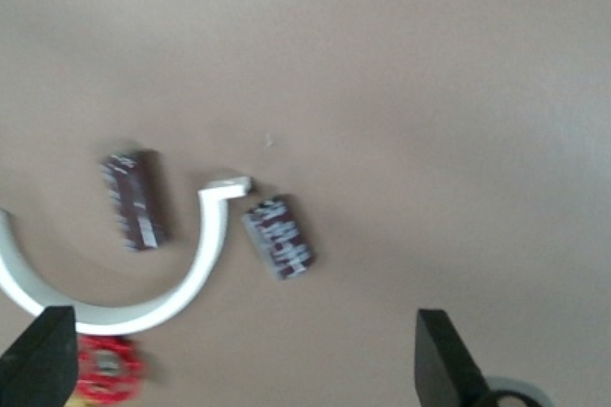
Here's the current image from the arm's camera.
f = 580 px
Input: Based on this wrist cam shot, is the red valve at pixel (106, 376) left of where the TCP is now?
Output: Yes.
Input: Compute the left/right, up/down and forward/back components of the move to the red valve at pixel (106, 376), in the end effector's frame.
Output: Left by 10.4 cm / down by 12.0 cm / forward by 19.6 cm.
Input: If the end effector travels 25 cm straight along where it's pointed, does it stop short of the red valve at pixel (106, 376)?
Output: No.
